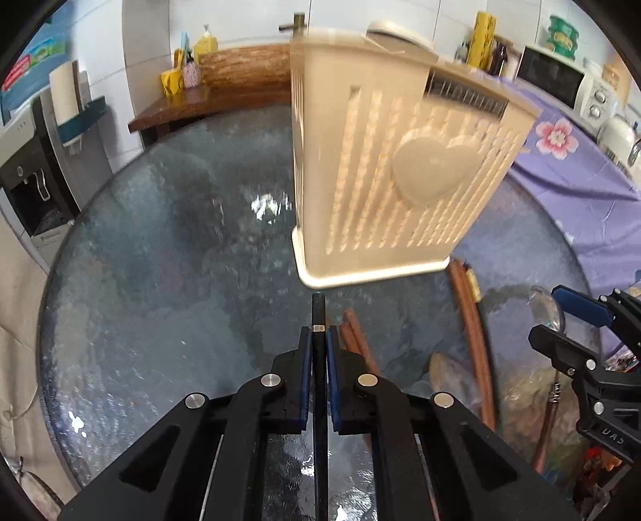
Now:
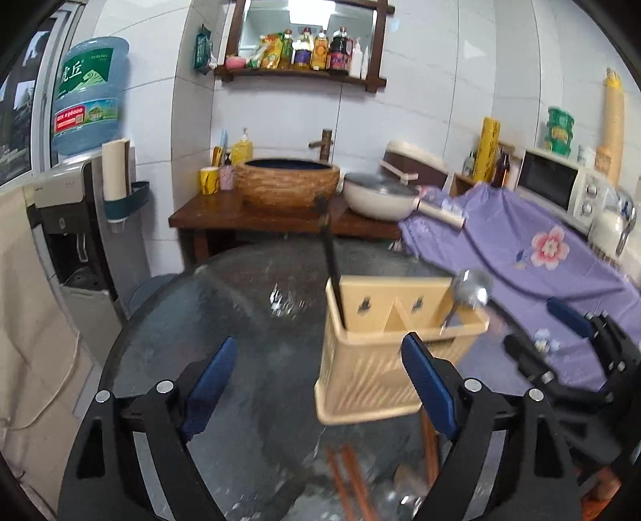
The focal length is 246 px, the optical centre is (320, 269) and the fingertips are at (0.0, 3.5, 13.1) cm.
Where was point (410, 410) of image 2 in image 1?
[435, 267]
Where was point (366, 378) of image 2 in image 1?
[369, 166]
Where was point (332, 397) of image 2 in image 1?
[314, 221]
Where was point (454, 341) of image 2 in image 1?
[504, 116]
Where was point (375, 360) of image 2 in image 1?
[382, 112]
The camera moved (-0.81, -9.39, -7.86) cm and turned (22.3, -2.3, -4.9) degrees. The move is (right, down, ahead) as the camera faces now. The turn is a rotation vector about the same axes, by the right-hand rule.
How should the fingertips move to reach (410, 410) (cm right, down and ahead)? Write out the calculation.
Match in image 1: (435, 267)
Lens distortion: too large to triangulate
Depth by eye ~ 25.7 cm
Right of the camera ~ 11.3 cm
Down from the camera ~ 17.6 cm
Offset = (right, down, depth) - fingertips = (11.3, 17.6, 25.7) - (0.0, 3.5, 13.1) = (11.3, 14.1, 12.6) cm
Between the fingers? no
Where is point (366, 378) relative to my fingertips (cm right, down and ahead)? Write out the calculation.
Match in image 1: (369, 166)
Lens distortion: too large to triangulate
Depth by eye ~ 19.0 cm
Right of the camera ~ 3.9 cm
Down from the camera ~ 9.2 cm
Offset = (right, down, depth) - fingertips = (3.9, 9.2, 19.0) - (0.0, 3.5, 13.1) = (3.9, 5.7, 5.9) cm
Between the fingers? no
